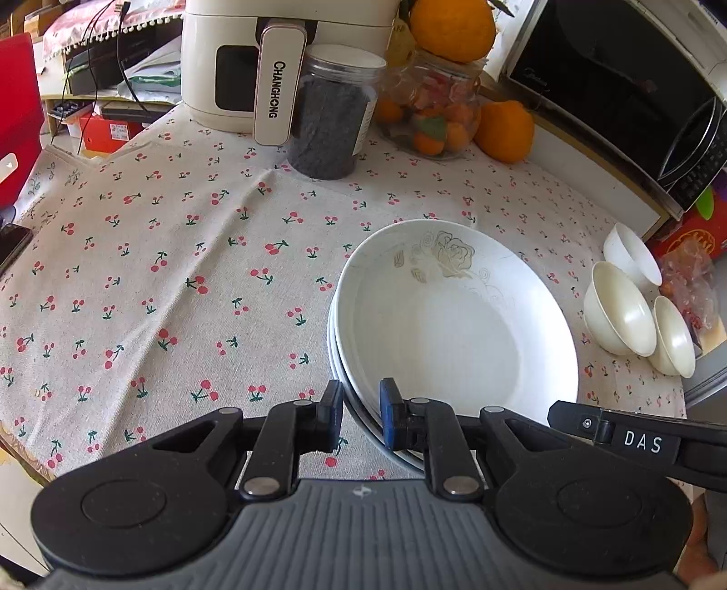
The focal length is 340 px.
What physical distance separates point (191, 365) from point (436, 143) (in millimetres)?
346

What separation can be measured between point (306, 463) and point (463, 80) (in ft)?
1.32

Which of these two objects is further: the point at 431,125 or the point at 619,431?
the point at 431,125

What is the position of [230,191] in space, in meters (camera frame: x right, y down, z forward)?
(-0.114, -0.102, 0.268)

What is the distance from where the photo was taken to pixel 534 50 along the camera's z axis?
0.33 m

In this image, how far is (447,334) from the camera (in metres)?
0.22

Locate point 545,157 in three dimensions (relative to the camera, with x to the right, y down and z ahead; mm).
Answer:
(330, -268, 494)

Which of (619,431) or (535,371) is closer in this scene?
(619,431)

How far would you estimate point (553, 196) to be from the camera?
44.4cm

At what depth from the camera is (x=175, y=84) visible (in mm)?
509

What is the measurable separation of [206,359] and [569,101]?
56.7 cm

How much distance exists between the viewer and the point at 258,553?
1.62 inches

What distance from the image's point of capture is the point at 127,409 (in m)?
0.16

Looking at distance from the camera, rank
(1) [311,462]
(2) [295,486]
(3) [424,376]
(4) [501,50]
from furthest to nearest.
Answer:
(4) [501,50] → (3) [424,376] → (1) [311,462] → (2) [295,486]

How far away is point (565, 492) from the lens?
51 millimetres

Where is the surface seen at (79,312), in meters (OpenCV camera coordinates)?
(-0.200, 0.003, 0.178)

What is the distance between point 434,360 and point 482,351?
39 mm

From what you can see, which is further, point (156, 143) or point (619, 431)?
point (156, 143)

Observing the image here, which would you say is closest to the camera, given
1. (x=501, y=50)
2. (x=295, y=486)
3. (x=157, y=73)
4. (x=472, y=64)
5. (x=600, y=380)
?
(x=295, y=486)

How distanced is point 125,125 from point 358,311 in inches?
34.60

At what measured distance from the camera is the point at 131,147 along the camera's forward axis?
275 mm

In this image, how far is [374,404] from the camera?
15.1cm

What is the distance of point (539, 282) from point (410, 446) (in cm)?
18.1
